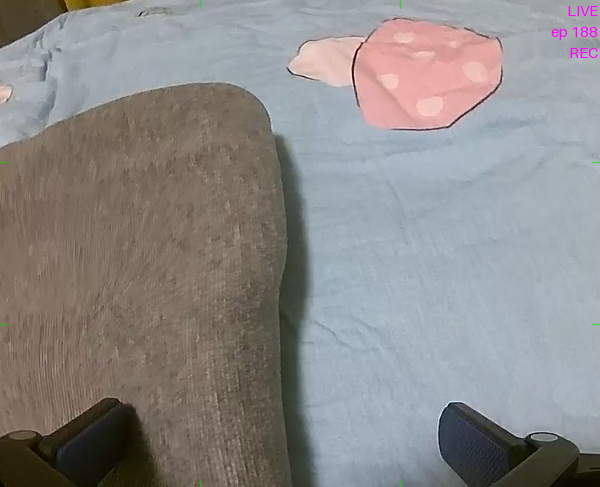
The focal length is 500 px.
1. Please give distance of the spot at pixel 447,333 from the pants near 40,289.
155 mm
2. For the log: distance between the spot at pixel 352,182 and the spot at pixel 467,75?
118 mm
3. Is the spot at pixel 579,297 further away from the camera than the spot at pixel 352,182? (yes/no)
no
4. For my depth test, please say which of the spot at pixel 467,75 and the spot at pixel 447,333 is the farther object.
the spot at pixel 467,75
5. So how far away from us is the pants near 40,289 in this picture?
175 mm
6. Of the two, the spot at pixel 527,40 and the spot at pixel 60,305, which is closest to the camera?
the spot at pixel 60,305
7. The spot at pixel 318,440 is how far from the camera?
159 mm
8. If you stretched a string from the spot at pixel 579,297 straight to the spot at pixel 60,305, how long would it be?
198 mm
